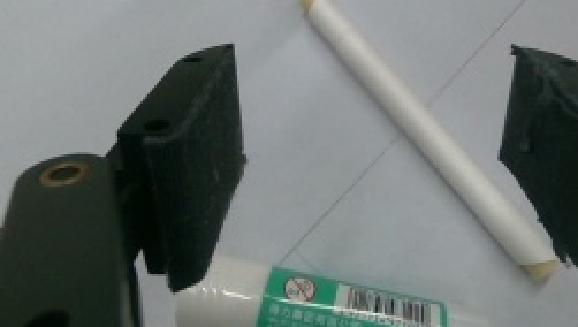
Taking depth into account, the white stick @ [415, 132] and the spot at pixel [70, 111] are 14.0 centimetres apart.
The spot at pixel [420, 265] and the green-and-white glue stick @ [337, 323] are 4.4 centimetres apart.
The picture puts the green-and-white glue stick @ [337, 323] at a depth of 15.3 centimetres.
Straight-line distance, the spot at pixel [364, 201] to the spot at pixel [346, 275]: 2.8 centimetres.
